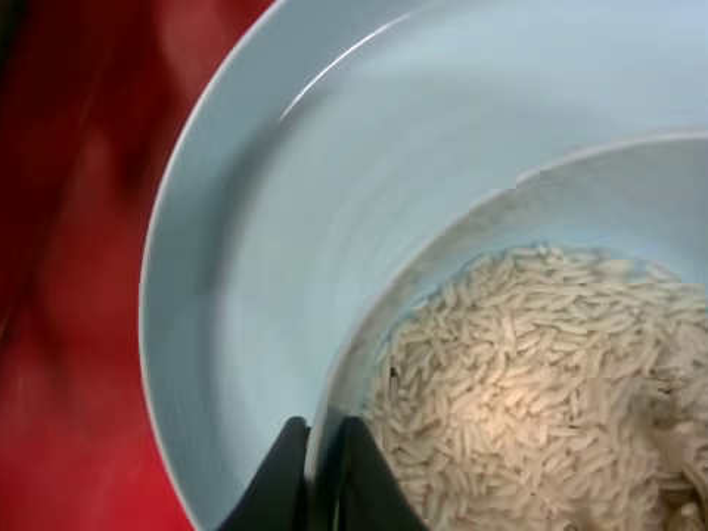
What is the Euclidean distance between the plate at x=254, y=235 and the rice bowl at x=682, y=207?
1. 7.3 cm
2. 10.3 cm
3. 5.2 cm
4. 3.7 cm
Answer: 2. 10.3 cm
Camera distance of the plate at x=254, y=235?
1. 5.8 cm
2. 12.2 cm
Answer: 2. 12.2 cm
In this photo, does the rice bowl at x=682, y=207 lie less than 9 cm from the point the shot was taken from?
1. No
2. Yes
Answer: 1. No
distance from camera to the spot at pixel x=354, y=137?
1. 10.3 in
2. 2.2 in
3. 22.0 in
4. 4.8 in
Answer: 4. 4.8 in
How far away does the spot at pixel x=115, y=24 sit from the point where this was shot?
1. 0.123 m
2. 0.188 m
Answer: 1. 0.123 m
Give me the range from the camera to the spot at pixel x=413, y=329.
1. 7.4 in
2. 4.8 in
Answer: 2. 4.8 in
